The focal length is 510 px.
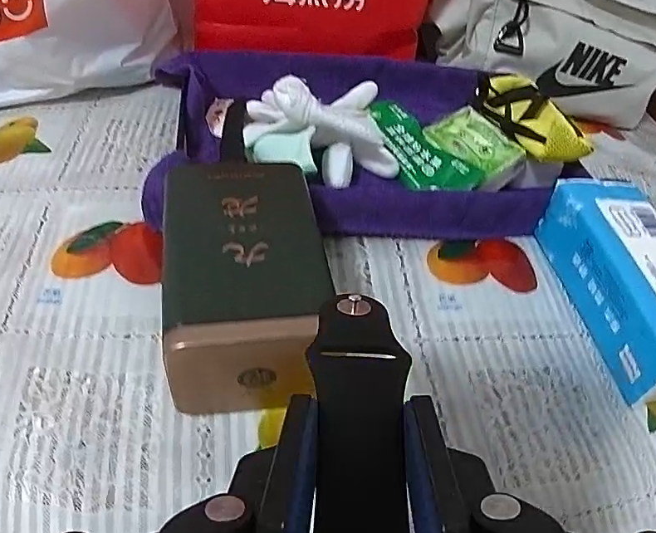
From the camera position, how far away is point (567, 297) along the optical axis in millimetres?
334

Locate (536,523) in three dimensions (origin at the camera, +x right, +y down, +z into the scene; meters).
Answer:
(0.033, 0.041, 0.070)

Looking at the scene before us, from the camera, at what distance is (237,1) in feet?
1.412

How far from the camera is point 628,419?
0.878 ft

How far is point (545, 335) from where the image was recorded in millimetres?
308

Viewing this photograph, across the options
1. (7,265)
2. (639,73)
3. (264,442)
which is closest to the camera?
(264,442)

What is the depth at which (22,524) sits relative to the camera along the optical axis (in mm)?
182

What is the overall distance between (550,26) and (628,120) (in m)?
0.185

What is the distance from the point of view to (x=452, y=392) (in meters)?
0.270

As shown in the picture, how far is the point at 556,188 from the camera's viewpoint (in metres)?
0.333

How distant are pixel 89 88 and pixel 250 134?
200 millimetres

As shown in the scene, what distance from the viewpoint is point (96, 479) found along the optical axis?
0.206 m

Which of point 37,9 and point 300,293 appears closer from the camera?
point 300,293

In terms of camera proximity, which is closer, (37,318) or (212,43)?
(37,318)

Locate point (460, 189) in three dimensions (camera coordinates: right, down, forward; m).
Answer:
(0.090, -0.053, 0.336)

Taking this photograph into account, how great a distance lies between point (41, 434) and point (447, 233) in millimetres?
282

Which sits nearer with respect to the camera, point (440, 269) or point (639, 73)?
point (440, 269)

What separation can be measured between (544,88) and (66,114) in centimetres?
48.5

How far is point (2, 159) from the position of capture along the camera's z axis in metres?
0.347

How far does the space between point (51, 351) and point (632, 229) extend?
370 mm

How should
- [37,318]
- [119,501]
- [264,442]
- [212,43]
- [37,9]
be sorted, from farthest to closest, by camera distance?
1. [212,43]
2. [37,9]
3. [37,318]
4. [264,442]
5. [119,501]

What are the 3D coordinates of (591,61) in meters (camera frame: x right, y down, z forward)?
(0.292, -0.234, 0.484)

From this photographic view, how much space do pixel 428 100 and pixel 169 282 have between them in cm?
35.9
